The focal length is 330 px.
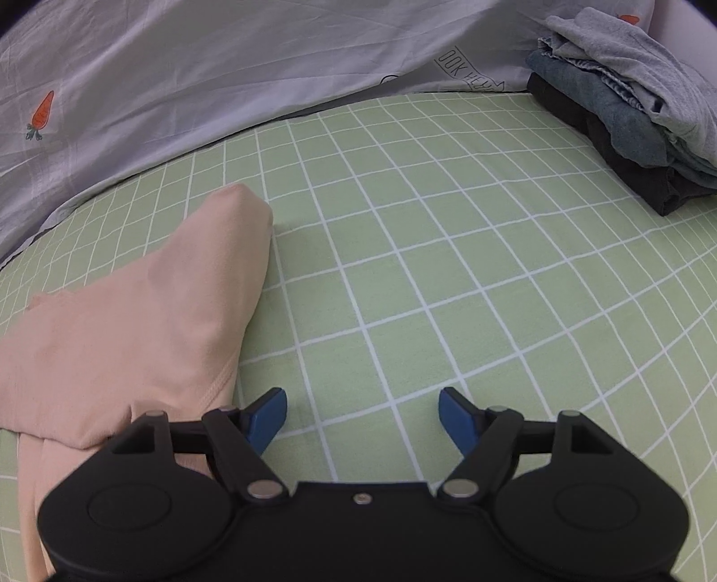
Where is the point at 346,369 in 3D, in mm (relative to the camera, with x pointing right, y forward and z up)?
(-11, 173, -31)

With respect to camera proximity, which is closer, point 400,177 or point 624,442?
point 624,442

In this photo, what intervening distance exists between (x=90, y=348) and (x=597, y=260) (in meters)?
0.377

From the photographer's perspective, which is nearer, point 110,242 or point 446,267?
point 446,267

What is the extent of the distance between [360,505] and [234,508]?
0.023m

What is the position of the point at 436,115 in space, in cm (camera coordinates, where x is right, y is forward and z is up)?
(7.9, 33.1, 22.5)

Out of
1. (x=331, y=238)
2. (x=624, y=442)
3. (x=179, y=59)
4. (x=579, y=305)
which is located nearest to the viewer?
(x=624, y=442)

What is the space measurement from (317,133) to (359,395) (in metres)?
0.279

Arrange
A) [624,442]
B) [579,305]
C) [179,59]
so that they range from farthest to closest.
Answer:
[179,59], [579,305], [624,442]

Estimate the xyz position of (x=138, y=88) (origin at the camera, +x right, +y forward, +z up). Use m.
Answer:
(-0.261, 0.250, 0.255)

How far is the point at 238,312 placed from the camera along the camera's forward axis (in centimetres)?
16.0

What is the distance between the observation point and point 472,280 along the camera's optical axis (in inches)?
7.87

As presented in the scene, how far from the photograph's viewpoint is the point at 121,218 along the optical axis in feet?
0.878

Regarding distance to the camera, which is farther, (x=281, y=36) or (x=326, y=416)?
(x=281, y=36)

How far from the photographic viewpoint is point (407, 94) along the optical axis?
1.170 ft

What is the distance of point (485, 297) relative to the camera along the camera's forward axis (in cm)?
19.3

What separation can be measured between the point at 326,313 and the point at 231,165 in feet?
0.700

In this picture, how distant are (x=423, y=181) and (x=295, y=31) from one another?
0.248 m

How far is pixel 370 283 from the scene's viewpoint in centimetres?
20.2

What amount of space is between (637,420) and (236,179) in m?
0.364

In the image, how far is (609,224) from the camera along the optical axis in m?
0.227

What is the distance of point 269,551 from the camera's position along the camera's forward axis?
1.57 inches

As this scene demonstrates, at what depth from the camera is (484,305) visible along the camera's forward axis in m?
0.189
